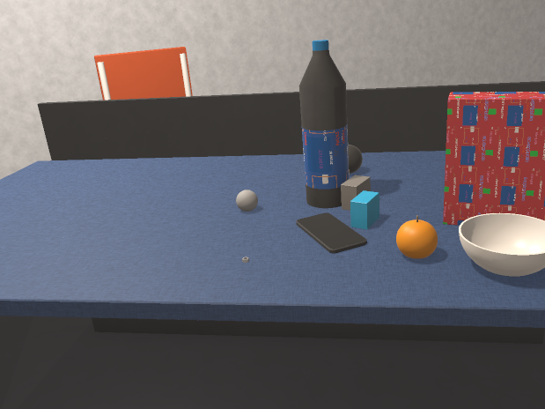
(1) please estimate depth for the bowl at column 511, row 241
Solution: 0.777 metres
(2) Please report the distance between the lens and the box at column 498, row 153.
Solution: 0.815 metres
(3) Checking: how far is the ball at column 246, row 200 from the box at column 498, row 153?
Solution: 0.461 metres
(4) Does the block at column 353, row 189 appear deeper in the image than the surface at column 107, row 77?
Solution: Nope
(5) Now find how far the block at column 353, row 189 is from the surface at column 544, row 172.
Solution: 0.327 metres
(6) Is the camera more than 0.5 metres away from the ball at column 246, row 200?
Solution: Yep
